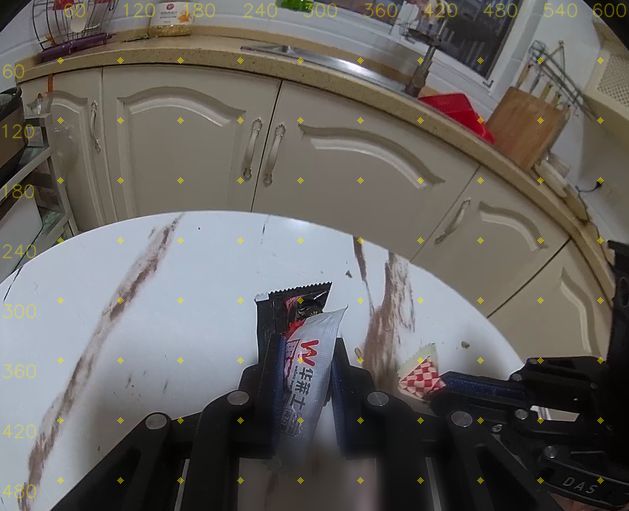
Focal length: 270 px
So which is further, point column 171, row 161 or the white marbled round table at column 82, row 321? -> Point column 171, row 161.
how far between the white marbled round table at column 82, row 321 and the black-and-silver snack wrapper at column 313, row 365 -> Roughly 14.3 centimeters.
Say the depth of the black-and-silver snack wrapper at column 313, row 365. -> Roughly 10.7 centimeters.
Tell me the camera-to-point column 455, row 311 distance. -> Roughly 22.8 centimeters.
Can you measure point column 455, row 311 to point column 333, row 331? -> Roughly 16.4 centimeters.
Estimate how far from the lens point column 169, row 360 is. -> Roughly 13.0 centimeters.
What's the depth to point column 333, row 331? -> Roughly 11.9 centimeters.
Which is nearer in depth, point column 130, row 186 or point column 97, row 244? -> Point column 97, row 244.
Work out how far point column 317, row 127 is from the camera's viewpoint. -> Roughly 49.3 centimeters.
